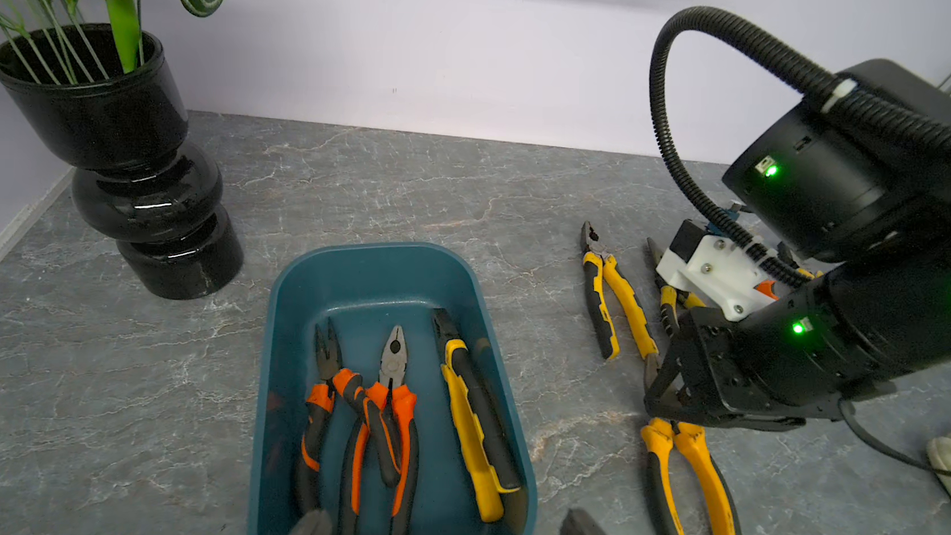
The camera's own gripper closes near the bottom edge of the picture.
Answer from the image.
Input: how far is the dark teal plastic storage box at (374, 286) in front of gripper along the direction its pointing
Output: ~273 millimeters.
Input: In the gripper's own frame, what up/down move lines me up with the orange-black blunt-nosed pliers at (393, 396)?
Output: Down: 106 millimeters.
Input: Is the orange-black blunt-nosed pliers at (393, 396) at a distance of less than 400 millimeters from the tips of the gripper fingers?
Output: Yes.
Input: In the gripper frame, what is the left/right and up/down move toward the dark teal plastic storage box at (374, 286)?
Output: Left: 60 millimeters / down: 55 millimeters.
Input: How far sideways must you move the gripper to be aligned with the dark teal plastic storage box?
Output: Left: 60 millimeters.
